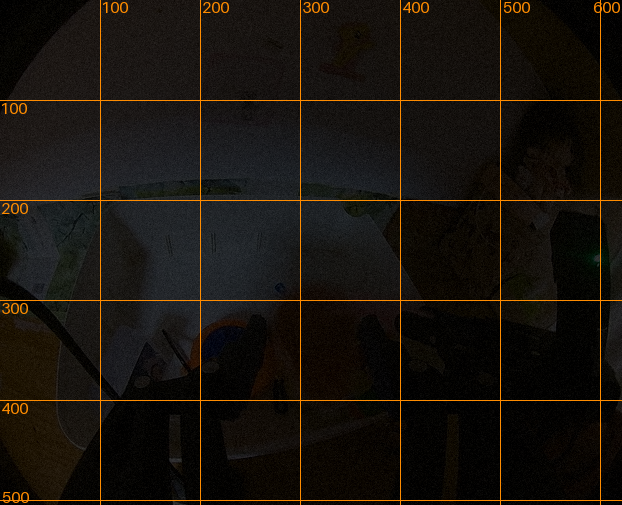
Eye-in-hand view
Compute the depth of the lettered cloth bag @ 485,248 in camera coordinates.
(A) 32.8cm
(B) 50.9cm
A
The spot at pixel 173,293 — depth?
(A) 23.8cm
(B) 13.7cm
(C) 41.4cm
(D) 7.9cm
A
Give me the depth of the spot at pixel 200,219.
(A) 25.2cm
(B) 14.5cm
A
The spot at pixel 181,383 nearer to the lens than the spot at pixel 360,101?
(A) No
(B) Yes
B
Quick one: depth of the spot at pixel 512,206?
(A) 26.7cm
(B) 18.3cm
A
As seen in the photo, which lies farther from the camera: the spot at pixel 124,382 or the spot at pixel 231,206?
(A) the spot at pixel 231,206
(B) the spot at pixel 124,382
A
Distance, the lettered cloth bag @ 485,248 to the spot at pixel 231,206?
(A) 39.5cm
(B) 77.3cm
A
